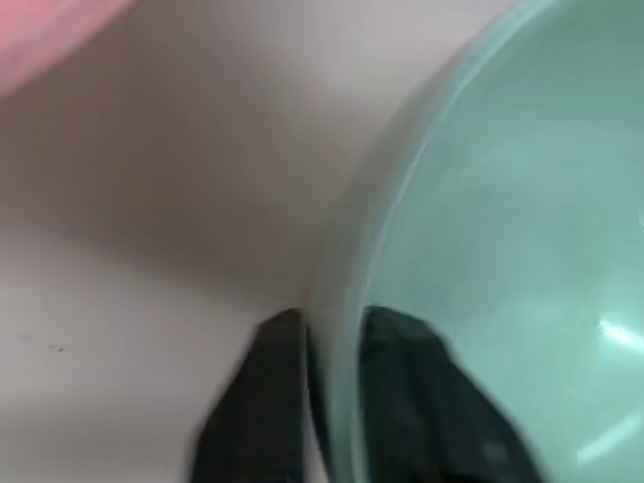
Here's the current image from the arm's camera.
Depth of the green bowl at pixel (546, 278) from the viewer in centimeters? Answer in a sentence.
Answer:
Its depth is about 12.4 cm.
Depth of the point at (531, 344) from the viewer in centimeters? Answer in a sentence.
Answer:
Its depth is about 12.6 cm.
Depth of the point at (245, 376) from the viewer in centimeters? Answer in a sentence.
Answer:
Its depth is about 6.6 cm.
Depth of the point at (550, 260) from the viewer in centimeters? Answer in a sentence.
Answer:
Its depth is about 12.3 cm.
Depth of the point at (555, 414) from the viewer in centimeters? Answer in a sentence.
Answer:
Its depth is about 12.9 cm.
Depth of the point at (569, 459) from the viewer in centimeters? Answer in a sentence.
Answer:
Its depth is about 12.8 cm.
